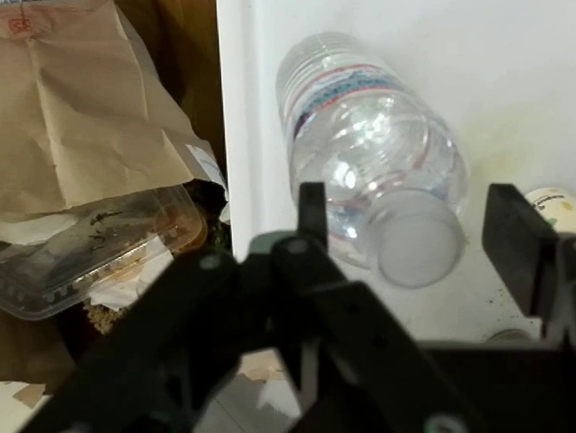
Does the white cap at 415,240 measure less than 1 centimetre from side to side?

no

